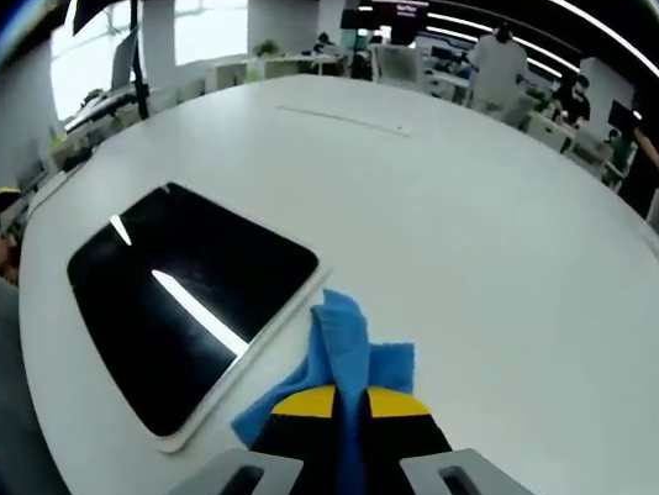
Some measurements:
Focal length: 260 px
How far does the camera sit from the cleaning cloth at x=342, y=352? That's 0.114m.
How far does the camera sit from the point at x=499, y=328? That's 0.148m.
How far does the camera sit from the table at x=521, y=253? That's 0.207m.
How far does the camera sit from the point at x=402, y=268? That's 0.185m.
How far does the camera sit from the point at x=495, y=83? That's 1.552m.
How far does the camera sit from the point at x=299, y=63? That's 3.501m.
